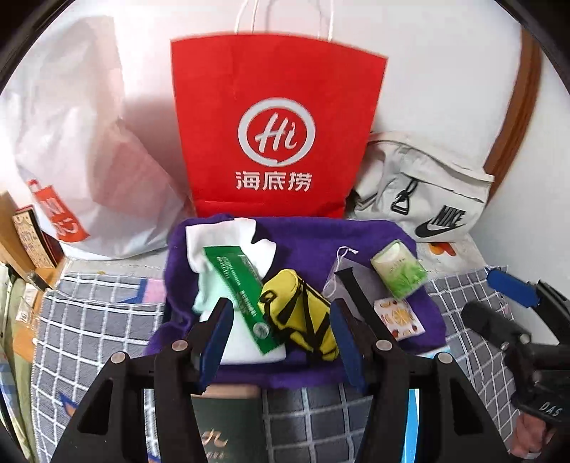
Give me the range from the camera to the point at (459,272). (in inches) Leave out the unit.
13.0
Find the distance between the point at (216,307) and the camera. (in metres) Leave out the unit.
0.104
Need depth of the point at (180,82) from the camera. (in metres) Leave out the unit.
0.159
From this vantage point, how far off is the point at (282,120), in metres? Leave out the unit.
0.206
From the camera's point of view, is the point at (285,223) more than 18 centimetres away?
Yes.
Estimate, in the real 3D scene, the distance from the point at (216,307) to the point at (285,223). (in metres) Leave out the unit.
0.214
